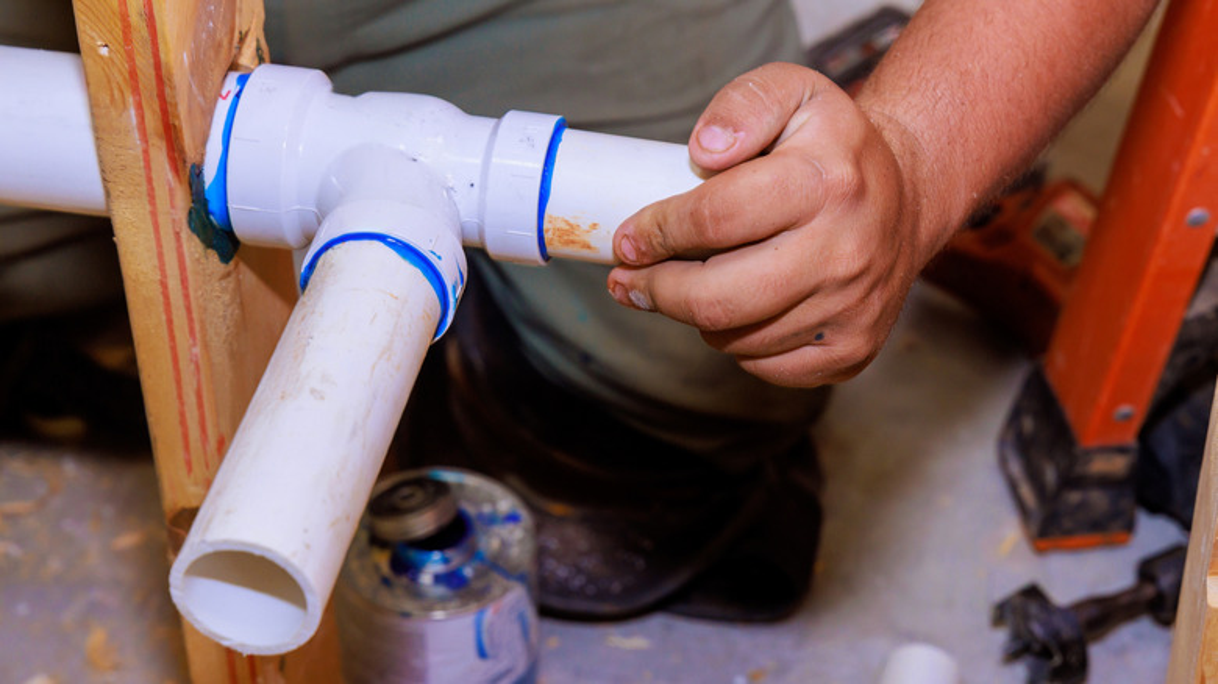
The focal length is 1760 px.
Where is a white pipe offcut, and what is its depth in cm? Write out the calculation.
Location: (316, 431)
Opposite edges: (228, 647), (409, 203)
Size in the image = sqrt((409 - 228)^2 + (647 - 203)^2) = 479 px
Physical size: about 13.6 cm
Depth = focal length * physical size / size in the image = 1760 * 13.6 / 479 = 50.0 cm
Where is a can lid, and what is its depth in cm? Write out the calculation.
Location: (411, 508)
Opposite edges: (369, 516), (455, 500)
Size in the image = sqrt((455 - 369)^2 + (516 - 500)^2) = 87 px
Physical size: about 4.1 cm
Depth = focal length * physical size / size in the image = 1760 * 4.1 / 87 = 82.9 cm
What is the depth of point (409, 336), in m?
0.522
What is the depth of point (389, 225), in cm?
53.5
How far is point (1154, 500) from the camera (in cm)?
105.7
